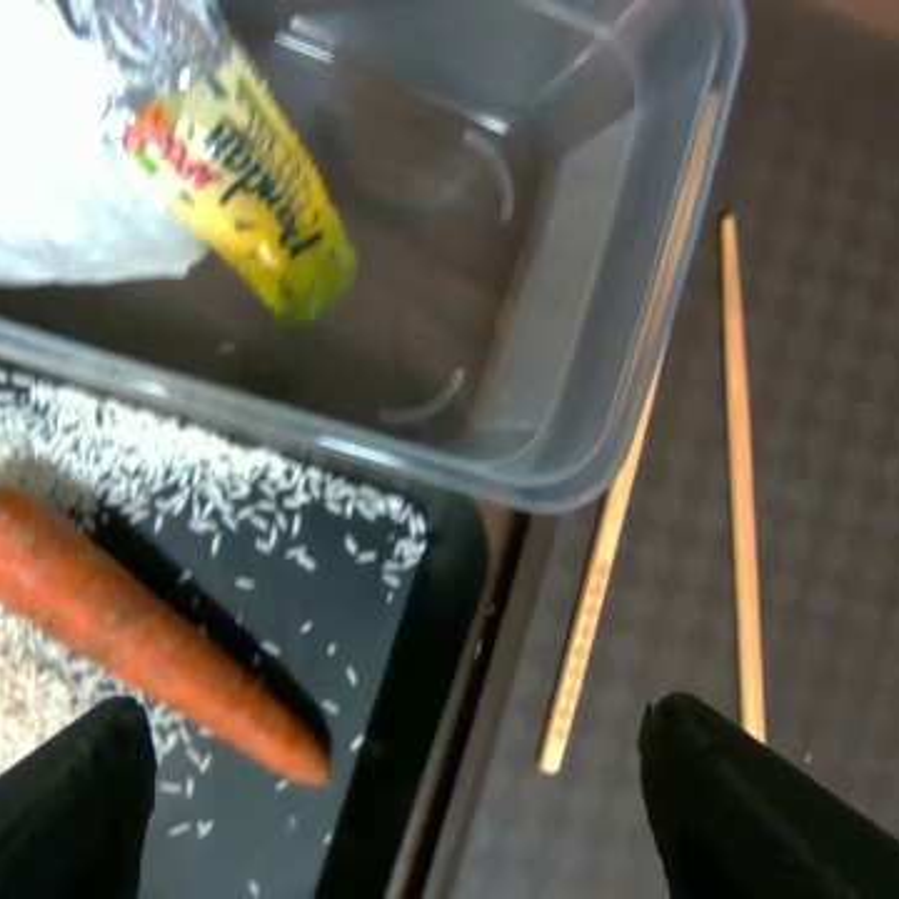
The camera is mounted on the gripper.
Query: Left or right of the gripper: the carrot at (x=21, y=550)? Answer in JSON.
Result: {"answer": "left"}
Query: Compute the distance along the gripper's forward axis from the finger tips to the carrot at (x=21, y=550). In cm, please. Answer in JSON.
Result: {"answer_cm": 11.3}
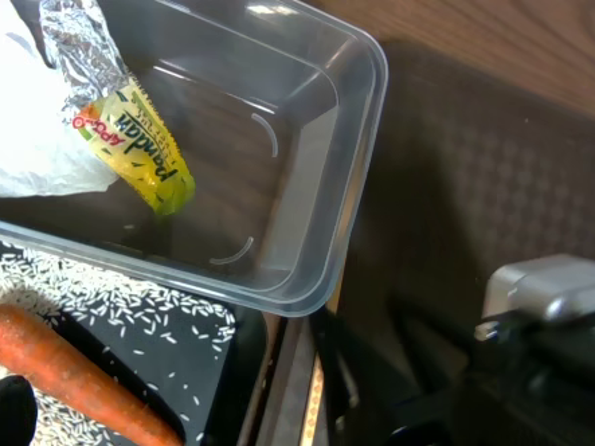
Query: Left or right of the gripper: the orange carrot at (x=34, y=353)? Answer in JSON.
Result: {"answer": "left"}
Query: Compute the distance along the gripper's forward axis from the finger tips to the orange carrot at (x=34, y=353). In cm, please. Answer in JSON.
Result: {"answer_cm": 10.3}
